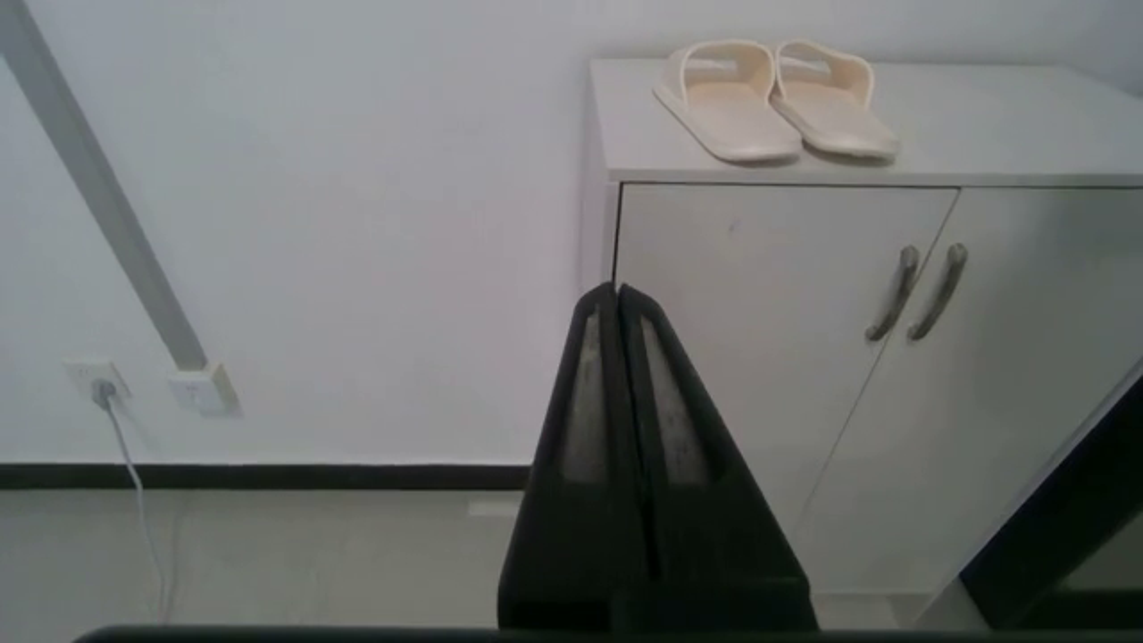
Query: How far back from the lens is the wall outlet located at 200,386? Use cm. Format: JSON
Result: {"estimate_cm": 71.7}
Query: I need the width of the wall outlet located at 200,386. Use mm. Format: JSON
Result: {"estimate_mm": 70}
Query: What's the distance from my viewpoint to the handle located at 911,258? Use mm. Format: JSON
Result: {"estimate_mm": 377}
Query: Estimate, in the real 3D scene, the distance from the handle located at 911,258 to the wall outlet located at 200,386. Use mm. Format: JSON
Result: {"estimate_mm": 766}
